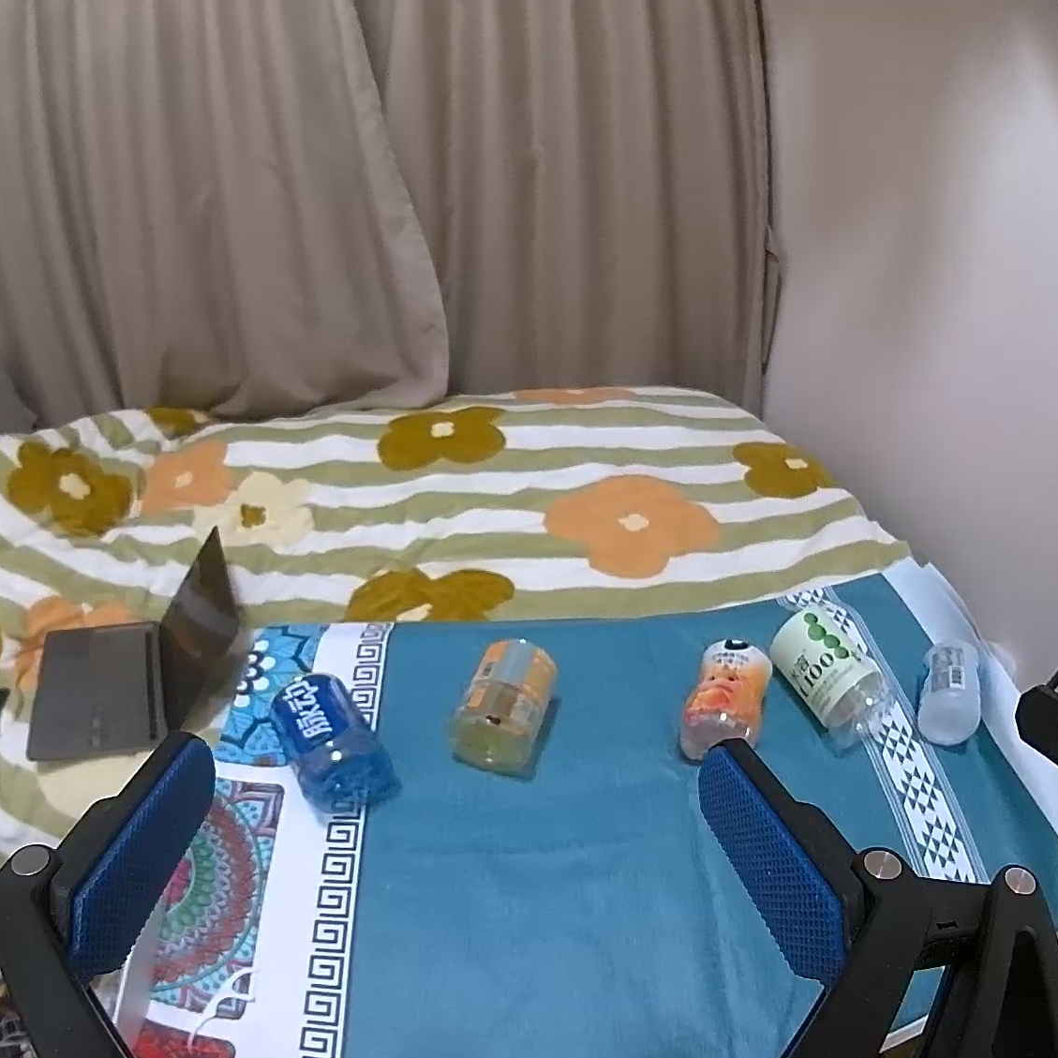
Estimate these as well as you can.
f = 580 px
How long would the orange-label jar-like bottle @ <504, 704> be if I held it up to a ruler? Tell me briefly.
Roughly 9.7 centimetres at its longest.

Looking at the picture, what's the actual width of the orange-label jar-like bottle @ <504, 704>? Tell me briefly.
Looks like 5.7 centimetres.

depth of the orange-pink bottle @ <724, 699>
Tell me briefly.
Somewhere near 35.3 centimetres.

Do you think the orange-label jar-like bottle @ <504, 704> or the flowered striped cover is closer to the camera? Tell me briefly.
Looks like the orange-label jar-like bottle.

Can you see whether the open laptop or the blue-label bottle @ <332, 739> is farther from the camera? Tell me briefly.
Farther: the open laptop

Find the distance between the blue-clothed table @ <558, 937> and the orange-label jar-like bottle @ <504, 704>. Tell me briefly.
About 15.7 centimetres.

